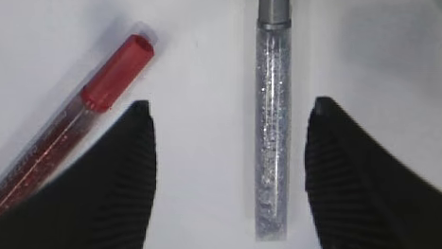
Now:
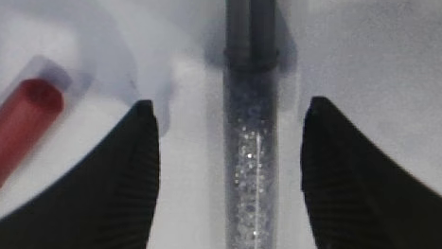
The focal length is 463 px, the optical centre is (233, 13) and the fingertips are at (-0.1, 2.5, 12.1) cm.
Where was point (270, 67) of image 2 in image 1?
[286, 27]
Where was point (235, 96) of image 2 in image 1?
[263, 46]
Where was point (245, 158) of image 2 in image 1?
[269, 87]
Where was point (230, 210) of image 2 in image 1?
[258, 129]
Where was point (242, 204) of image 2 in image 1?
[266, 123]
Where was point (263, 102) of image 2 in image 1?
[282, 51]
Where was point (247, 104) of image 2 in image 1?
[271, 51]
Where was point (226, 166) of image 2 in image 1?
[256, 93]
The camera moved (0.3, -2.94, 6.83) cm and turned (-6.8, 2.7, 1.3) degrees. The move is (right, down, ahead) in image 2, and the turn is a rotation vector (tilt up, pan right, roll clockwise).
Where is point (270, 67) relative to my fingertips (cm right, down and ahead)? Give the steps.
In image 1: (286, 27)
Lens distortion: small
With the camera's turn undone = (286, 27) rotated by (6.8, -2.7, -1.3) degrees = (264, -29)
Disparity in y = -29 - 67 = -96 px
Pixels from centre = -29 - 13 = -42 px
Depth = (focal length · move down - pixels from centre · move ahead) / disparity = (463 · (-2.94) - (-42) · 6.83) / (-96) = (-1361.22 - (-286.86)) / (-96) = -1074.36 / (-96) = 11.2 cm
Right of the camera = (x - centre x) · depth / focal length = (270 - 233) · 11.2 / 463 = 0.9 cm
Down from the camera = (y - centre y) · depth / focal length = (67 - 13) · 11.2 / 463 = 1.3 cm
From the fingertips = (right, down, depth) - fingertips = (0.9, 1.3, 11.2) - (-0.1, 2.5, 12.1) = (1.0, -1.2, -0.9) cm
Between the fingers? maybe
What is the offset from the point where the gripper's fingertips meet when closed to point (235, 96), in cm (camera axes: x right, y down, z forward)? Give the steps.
In image 1: (263, 46)
Lens distortion: small
With the camera's turn undone = (263, 46) rotated by (6.8, -2.7, -1.3) degrees = (241, -9)
Disparity in y = -9 - 96 = -105 px
Pixels from centre = -9 - 13 = -22 px
Depth = (focal length · move down - pixels from centre · move ahead) / disparity = (463 · (-2.94) - (-22) · 6.83) / (-105) = (-1361.22 - (-150.26)) / (-105) = -1210.96 / (-105) = 11.5 cm
Right of the camera = (x - centre x) · depth / focal length = (235 - 233) · 11.5 / 463 = 0.0 cm
Down from the camera = (y - centre y) · depth / focal length = (96 - 13) · 11.5 / 463 = 2.1 cm
From the fingertips = (right, down, depth) - fingertips = (0.0, 2.1, 11.5) - (-0.1, 2.5, 12.1) = (0.1, -0.4, -0.6) cm
Between the fingers? yes
